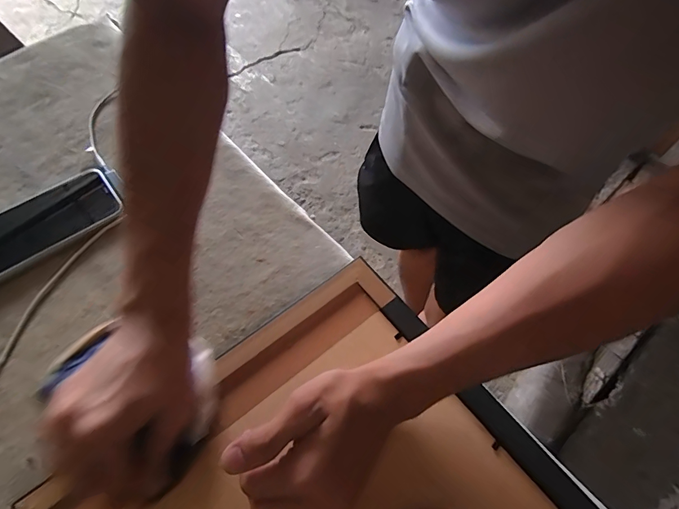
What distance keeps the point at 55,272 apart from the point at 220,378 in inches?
8.02

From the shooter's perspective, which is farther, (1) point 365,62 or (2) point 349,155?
(1) point 365,62

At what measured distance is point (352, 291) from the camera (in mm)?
349

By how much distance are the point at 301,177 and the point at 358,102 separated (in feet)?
1.435

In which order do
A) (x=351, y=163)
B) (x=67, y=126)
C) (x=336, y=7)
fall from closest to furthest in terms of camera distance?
1. (x=67, y=126)
2. (x=351, y=163)
3. (x=336, y=7)

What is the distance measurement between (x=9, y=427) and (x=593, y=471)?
1201mm

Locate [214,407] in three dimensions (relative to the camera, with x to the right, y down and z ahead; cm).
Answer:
(-9.3, 11.4, 29.6)

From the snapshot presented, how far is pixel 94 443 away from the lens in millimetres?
229

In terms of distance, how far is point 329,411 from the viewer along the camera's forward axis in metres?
0.242

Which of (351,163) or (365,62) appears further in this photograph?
(365,62)

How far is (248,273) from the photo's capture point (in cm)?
37.2

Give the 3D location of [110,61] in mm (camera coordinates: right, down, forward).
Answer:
(-300, -252, 518)

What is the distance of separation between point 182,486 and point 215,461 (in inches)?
1.03

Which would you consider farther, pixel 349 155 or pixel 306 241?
pixel 349 155

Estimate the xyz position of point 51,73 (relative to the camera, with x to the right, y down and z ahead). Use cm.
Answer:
(-36.8, -23.2, 50.5)

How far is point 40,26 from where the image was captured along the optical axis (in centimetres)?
188.1

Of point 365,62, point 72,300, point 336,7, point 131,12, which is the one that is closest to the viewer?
point 131,12

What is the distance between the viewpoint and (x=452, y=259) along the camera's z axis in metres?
0.618

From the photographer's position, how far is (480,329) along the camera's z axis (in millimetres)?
251

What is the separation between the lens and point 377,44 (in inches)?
70.59

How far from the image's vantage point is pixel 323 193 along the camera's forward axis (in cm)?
141.9

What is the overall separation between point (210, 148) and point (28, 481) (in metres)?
0.280

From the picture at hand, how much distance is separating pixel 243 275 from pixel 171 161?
0.131m
